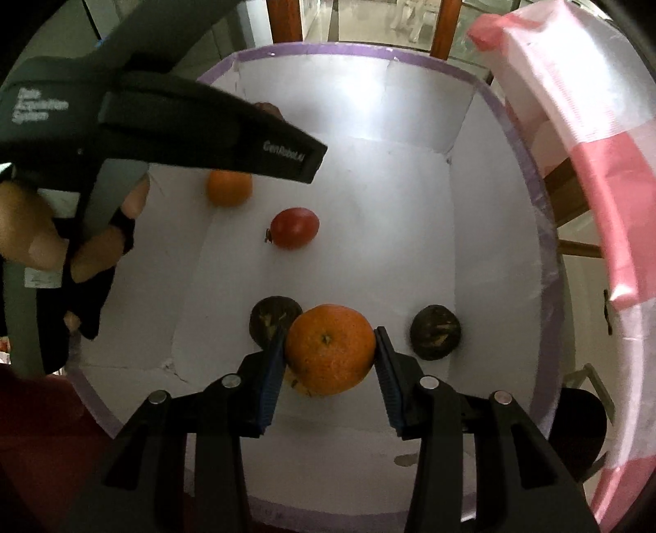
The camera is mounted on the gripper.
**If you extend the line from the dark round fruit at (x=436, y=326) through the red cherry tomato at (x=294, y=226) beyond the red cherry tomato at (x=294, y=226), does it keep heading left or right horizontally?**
left

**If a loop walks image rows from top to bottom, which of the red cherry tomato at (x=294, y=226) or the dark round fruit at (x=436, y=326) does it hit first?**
the red cherry tomato

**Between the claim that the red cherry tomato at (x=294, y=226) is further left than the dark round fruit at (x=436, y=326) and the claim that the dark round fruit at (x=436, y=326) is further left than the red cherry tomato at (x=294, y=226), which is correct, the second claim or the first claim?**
the first claim

